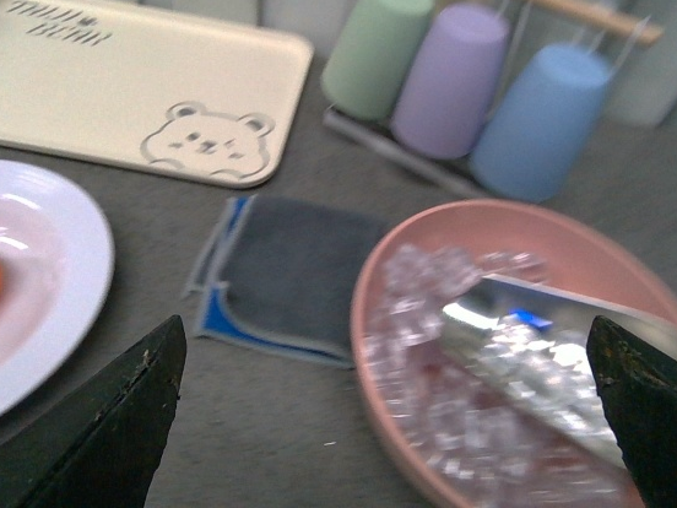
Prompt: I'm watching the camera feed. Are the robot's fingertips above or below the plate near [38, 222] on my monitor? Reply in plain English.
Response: In the image, the robot's fingertips are below the plate near [38, 222].

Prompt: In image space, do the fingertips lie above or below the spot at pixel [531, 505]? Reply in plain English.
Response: The fingertips appear above the spot at pixel [531, 505] in the photo.

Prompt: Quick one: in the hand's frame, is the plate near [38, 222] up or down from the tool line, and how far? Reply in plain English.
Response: Shift 11.6 centimeters down.

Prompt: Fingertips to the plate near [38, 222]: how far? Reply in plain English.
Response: The plate near [38, 222] is 35.5 centimeters away.

